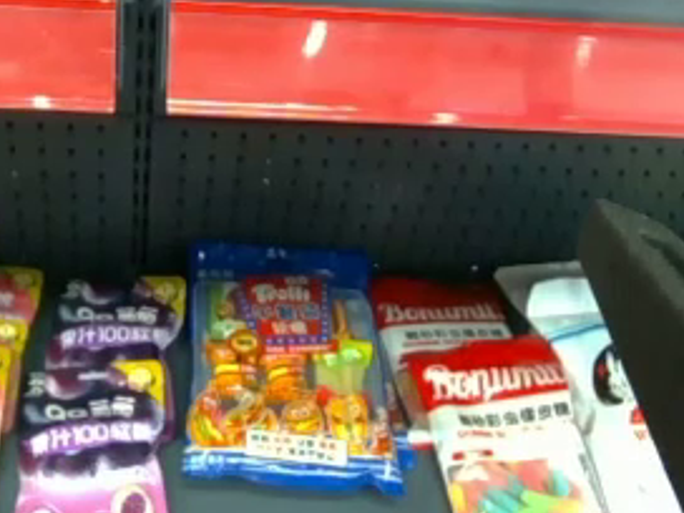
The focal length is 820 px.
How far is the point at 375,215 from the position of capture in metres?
0.761

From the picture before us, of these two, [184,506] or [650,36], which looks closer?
[650,36]

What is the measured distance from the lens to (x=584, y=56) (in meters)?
0.310

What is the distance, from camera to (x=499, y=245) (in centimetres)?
81.8

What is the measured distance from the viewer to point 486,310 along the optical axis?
761 millimetres

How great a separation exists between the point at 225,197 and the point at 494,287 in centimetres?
27.1

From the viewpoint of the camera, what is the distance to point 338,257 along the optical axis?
749 mm

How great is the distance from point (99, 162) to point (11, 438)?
0.236m

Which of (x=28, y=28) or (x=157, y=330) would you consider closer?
(x=28, y=28)

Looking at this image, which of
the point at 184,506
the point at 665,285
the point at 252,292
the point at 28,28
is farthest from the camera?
the point at 252,292

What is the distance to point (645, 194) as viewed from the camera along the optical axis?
2.652ft

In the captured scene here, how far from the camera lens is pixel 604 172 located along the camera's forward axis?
2.557 feet

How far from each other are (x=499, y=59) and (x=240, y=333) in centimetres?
40.5

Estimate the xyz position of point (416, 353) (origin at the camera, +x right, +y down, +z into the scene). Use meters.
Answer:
(0.058, 0.081, 0.694)

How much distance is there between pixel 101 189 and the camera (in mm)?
683

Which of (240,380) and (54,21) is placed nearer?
(54,21)

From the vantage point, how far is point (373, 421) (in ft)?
2.084

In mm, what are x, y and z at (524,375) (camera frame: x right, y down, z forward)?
(140, 96, 680)

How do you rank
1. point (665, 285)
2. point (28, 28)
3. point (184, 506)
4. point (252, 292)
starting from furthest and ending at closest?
point (252, 292)
point (184, 506)
point (28, 28)
point (665, 285)

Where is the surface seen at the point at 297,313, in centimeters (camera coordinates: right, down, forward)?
(-3.9, 4.9, 69.0)

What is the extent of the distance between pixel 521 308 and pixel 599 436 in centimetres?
12.2

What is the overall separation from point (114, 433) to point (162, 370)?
68mm

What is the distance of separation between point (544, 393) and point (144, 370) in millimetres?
314
